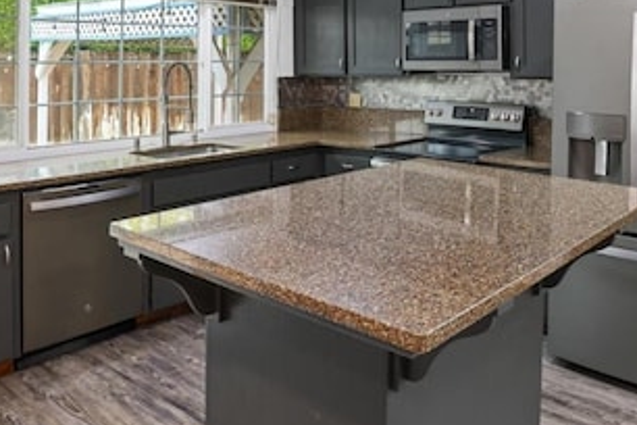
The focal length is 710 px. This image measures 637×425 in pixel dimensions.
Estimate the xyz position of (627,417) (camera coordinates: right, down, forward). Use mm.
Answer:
(1294, 858, 2872)

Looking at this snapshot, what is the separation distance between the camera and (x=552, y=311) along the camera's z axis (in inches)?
132

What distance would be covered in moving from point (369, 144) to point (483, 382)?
2.78 metres

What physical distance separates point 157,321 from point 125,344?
0.34 m

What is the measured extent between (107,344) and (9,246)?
0.78 meters

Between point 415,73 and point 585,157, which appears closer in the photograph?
point 585,157

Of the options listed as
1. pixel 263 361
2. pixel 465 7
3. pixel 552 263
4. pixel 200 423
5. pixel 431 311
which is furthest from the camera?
pixel 465 7

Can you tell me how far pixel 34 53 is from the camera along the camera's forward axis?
13.7 ft

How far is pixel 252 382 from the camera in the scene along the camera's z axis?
1.78 meters

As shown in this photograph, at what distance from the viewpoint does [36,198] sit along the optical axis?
3447 millimetres

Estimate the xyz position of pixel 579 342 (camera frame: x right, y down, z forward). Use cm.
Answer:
(123, 61, 324)

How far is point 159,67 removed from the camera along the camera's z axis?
4.69 meters

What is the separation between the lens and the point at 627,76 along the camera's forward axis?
2909 millimetres

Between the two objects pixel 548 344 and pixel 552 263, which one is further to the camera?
pixel 548 344

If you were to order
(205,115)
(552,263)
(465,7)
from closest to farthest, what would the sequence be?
(552,263), (465,7), (205,115)

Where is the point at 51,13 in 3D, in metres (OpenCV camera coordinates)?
(-1.51, -1.13, 4.21)

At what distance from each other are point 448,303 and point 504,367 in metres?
0.84

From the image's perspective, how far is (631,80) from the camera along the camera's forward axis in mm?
2880

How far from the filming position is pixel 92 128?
4.47m

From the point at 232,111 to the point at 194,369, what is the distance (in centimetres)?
219

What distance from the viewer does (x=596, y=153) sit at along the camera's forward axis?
3.03m

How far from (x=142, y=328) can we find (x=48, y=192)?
3.25 ft

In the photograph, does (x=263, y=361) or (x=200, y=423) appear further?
(x=200, y=423)
